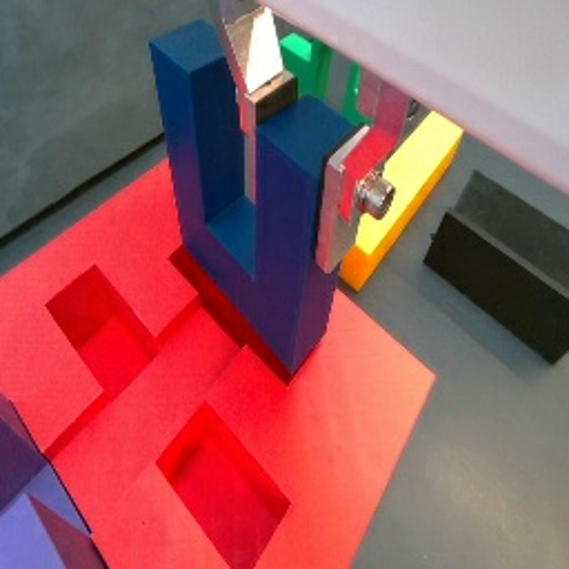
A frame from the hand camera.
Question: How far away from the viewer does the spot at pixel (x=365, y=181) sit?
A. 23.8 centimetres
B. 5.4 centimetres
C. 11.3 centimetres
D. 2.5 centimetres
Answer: C

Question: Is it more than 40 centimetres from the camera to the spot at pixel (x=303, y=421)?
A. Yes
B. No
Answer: B

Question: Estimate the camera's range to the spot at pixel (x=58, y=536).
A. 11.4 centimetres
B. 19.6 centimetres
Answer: A

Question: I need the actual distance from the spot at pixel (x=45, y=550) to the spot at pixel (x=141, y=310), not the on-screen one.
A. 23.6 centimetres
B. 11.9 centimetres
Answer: B

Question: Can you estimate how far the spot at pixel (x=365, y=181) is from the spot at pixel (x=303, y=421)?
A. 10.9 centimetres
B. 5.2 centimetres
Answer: A

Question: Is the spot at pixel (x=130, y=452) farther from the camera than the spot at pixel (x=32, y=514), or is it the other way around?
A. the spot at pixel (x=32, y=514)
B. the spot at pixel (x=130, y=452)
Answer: B

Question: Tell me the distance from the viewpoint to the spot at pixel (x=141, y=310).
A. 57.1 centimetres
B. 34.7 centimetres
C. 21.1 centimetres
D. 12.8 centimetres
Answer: C

